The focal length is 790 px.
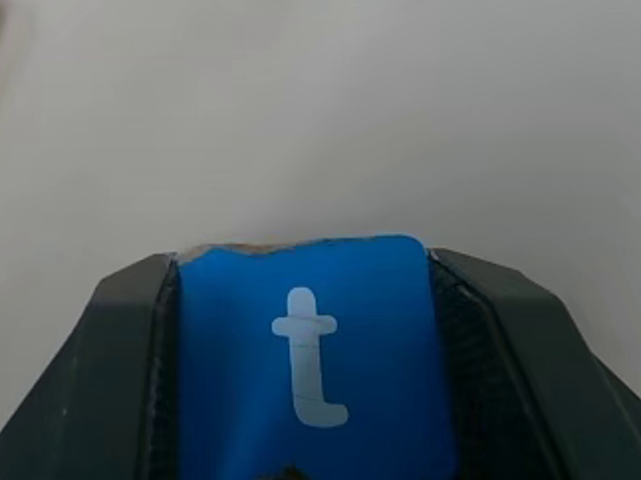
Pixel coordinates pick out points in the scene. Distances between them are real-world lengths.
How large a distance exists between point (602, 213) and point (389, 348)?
0.039 metres

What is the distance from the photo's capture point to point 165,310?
8.2 centimetres

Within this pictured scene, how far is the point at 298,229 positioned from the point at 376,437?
1.36 inches

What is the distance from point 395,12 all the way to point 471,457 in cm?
7.4

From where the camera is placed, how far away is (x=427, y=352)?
3.59 inches

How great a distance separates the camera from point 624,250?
0.108m

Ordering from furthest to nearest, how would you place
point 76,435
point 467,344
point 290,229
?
1. point 290,229
2. point 467,344
3. point 76,435

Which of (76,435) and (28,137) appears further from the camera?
(28,137)

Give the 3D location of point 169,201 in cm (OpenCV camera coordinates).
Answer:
(-2.2, -0.6, 11.1)

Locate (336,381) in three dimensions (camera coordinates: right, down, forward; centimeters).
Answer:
(0.2, 1.6, 8.8)

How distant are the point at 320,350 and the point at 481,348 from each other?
0.019m

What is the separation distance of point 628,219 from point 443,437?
0.141ft

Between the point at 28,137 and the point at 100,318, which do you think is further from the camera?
the point at 28,137

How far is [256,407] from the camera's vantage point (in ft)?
0.283

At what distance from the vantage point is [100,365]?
0.070 m

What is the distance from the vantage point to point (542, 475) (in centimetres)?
6.6

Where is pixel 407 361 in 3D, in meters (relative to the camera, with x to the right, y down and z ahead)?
(0.009, 0.014, 0.090)

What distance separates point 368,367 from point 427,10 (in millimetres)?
65

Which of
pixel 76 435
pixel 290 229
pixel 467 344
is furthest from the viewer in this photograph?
pixel 290 229

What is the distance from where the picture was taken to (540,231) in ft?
0.361

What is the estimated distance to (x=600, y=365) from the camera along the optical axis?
74mm

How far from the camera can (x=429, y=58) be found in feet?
0.403
